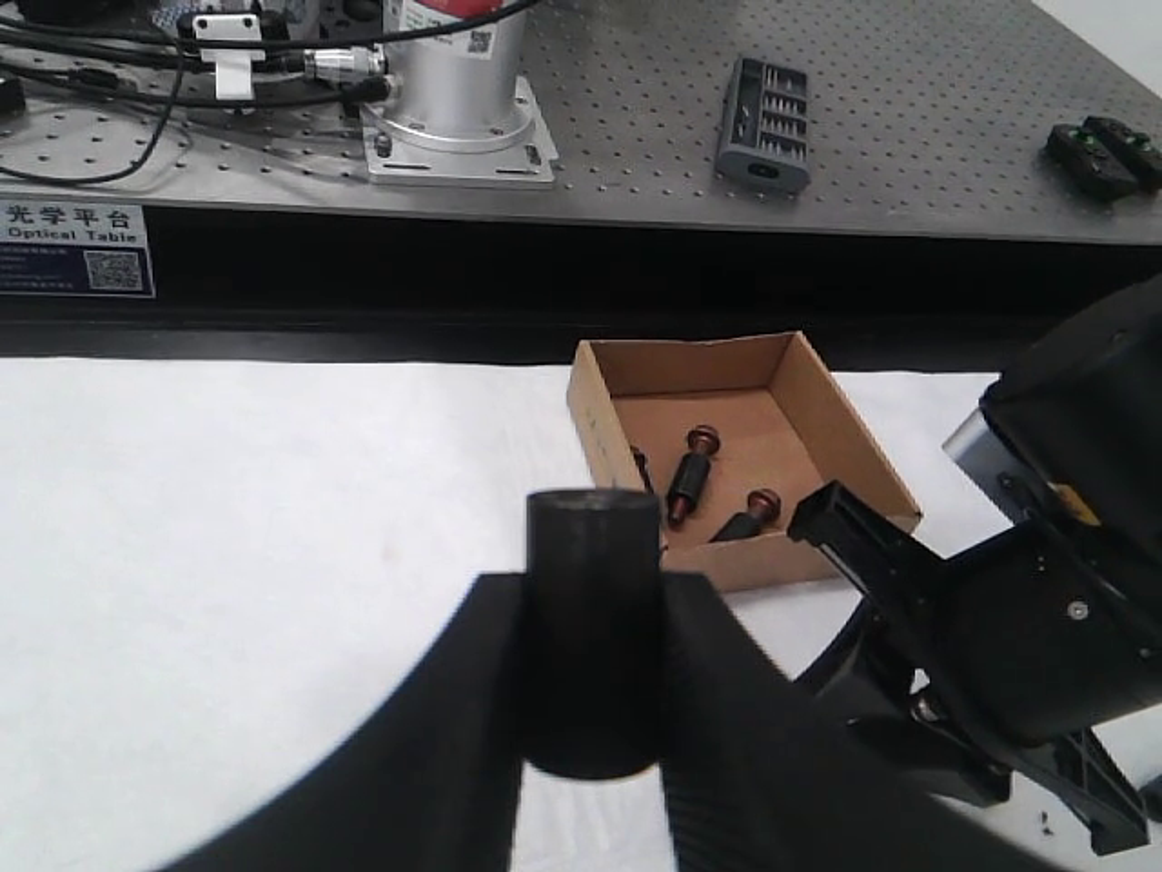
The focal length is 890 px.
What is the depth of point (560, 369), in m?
0.566
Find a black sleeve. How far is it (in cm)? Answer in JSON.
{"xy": [590, 545], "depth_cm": 10.9}
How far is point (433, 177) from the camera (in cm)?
58.6
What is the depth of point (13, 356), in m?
0.529
